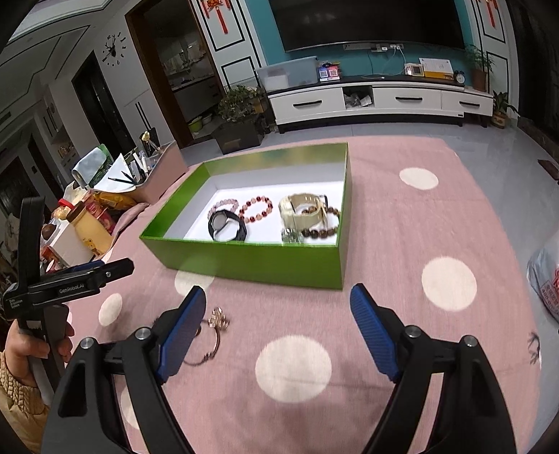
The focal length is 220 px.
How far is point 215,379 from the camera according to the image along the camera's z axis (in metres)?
0.18

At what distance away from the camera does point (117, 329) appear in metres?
0.25

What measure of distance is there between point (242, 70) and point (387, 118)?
138.9cm

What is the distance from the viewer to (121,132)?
2.81 m

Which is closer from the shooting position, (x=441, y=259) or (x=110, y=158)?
(x=441, y=259)

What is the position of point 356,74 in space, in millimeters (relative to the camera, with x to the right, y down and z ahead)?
(685, -1358, 1542)

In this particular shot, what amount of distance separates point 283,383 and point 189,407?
0.11m

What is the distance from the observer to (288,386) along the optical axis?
0.539 ft

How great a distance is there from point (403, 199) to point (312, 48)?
1916mm

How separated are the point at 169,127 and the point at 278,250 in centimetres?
287.1

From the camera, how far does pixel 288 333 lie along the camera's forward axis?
20.6 centimetres

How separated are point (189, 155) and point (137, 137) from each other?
48.32 inches

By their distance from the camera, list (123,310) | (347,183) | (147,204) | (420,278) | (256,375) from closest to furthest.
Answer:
(256,375) → (420,278) → (347,183) → (123,310) → (147,204)

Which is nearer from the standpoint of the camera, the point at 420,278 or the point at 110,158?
the point at 420,278

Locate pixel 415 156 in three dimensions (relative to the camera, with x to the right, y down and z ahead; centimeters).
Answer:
(26.9, -14.0, 36.4)

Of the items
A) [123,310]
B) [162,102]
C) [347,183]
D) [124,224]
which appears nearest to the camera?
[347,183]

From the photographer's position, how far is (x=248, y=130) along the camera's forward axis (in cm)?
169.6

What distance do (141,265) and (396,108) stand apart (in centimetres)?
188.5

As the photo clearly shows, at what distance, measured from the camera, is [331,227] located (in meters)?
0.29

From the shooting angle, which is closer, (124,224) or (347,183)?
(347,183)

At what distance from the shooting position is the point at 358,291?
0.10 metres

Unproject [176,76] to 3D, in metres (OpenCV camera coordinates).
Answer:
(-1.825, -2.668, 2.953)

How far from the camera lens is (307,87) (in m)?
1.48
